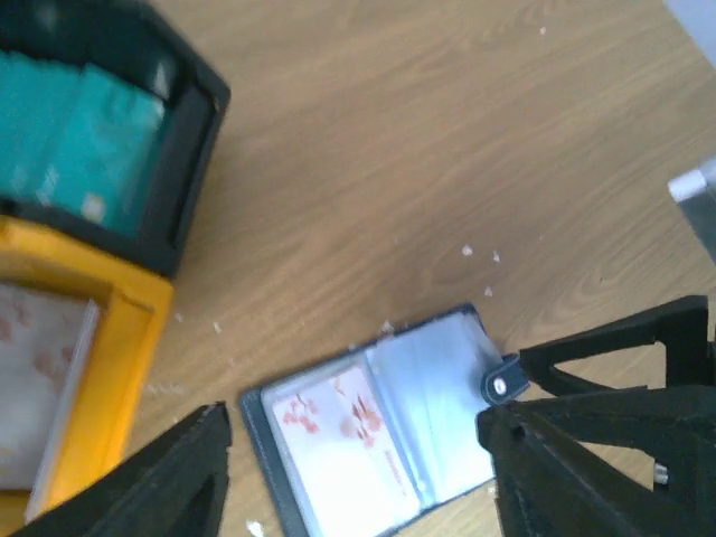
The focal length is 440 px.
<question>How would the gripper need to translate, in its own coordinates, for its tips to touch the card seen at x=356, y=486, in m?</question>
<answer>0.001 to the left, 0.135 down, 0.093 forward</answer>
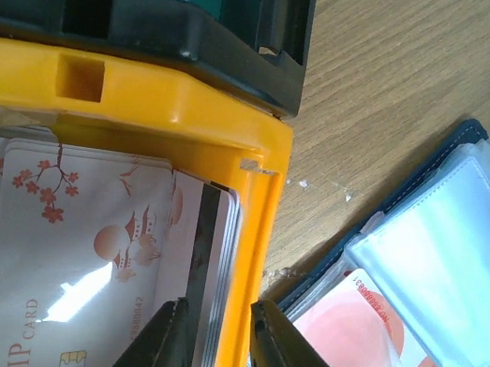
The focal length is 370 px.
<question>How would the gripper need to translate, in its own coordinates, for its tips to touch the card holder seen at x=470, y=131, in m?</question>
<answer>0.111 to the right, 0.027 up, 0.085 forward</answer>
